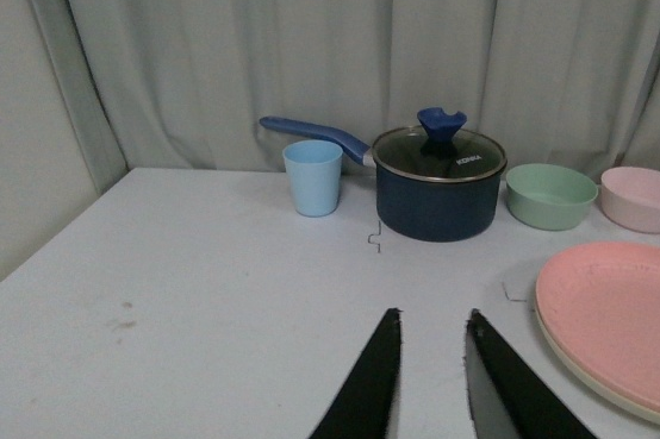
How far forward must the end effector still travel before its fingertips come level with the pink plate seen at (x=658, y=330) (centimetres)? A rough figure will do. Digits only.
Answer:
26
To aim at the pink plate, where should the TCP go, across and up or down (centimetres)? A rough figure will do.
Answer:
right 26, down 25
